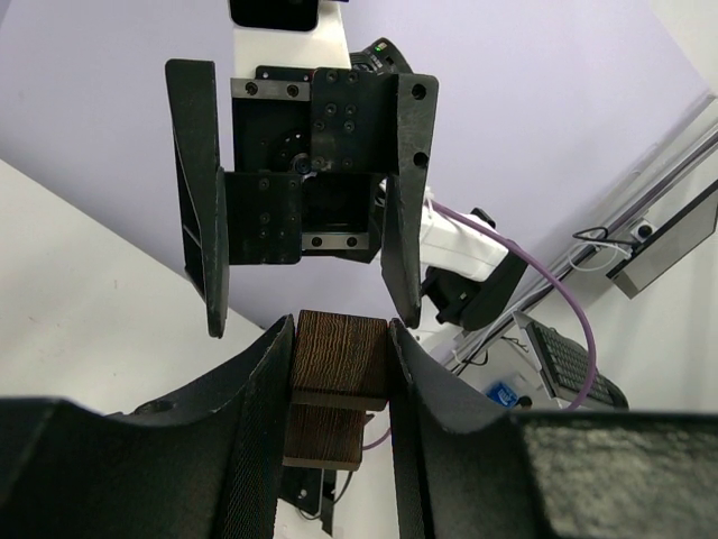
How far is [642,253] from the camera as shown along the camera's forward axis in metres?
0.78

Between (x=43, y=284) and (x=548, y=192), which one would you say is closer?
(x=43, y=284)

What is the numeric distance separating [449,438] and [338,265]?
83.2 centimetres

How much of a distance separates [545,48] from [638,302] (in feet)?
1.97

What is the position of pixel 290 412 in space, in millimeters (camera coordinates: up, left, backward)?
(-45, 21, -140)

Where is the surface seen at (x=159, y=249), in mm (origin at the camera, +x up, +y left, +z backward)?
(43, 381, -845)

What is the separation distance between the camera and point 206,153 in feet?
0.61

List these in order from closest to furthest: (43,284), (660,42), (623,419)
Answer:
(623,419)
(43,284)
(660,42)

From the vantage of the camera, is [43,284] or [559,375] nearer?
[43,284]

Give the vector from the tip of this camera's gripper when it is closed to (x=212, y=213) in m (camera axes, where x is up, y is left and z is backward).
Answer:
(0.042, 0.053, -0.030)

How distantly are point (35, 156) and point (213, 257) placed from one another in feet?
2.63

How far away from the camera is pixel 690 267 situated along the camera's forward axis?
0.93 m

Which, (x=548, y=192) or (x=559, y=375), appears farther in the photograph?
(x=548, y=192)

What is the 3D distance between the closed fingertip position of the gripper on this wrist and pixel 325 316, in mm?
6

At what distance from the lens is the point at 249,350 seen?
0.11 meters

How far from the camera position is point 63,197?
2.608 ft

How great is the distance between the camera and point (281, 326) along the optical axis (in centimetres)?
13.3

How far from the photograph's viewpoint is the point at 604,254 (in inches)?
33.21

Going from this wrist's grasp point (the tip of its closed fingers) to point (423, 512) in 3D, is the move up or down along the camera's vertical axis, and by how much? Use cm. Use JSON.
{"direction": "down", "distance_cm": 2.0}

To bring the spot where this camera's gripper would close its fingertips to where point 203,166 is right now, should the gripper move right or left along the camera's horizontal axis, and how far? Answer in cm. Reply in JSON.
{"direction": "left", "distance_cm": 5.9}

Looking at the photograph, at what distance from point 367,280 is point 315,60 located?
2.242 feet

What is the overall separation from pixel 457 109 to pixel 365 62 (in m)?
0.50

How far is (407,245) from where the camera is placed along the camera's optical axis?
0.648 ft

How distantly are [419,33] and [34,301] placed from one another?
68.4cm

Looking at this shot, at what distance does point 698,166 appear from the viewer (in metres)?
0.77

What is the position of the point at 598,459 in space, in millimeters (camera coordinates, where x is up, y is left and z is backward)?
(-14, -17, -31)

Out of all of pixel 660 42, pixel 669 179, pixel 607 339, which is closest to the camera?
pixel 660 42
